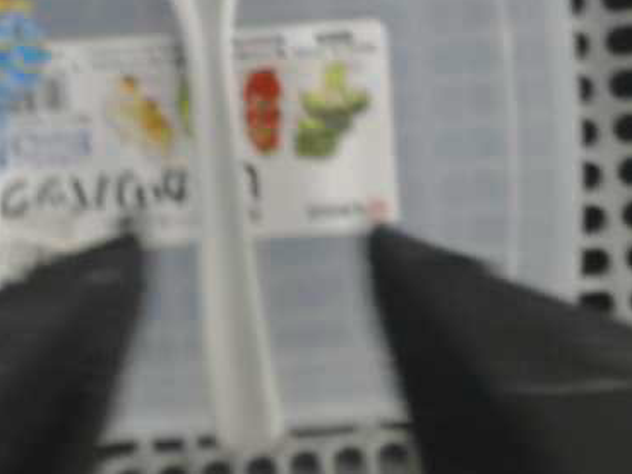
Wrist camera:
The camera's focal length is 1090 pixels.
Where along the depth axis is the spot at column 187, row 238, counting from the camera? Around 10.7 inches
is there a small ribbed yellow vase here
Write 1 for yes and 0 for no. 0
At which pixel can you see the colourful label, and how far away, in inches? column 161, row 132, 10.7 inches
